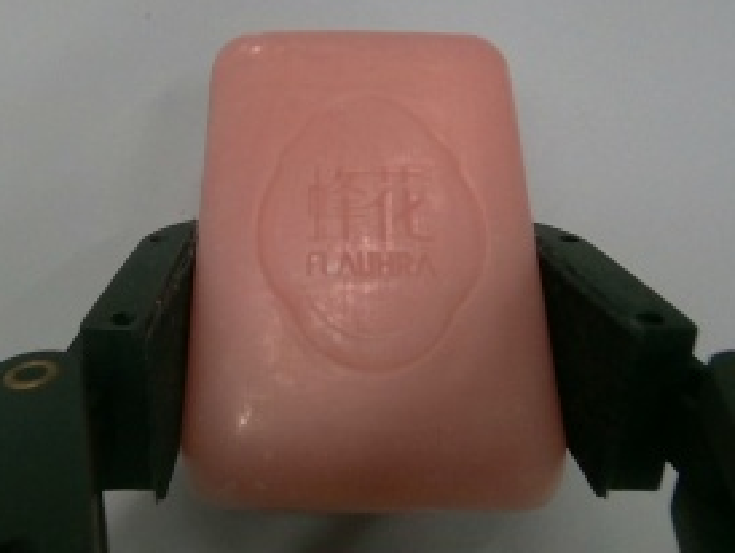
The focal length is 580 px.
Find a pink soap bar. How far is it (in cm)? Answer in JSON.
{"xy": [371, 398], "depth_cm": 7.2}
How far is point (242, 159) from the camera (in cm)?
8.0
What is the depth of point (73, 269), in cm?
11.9
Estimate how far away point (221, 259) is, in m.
0.078
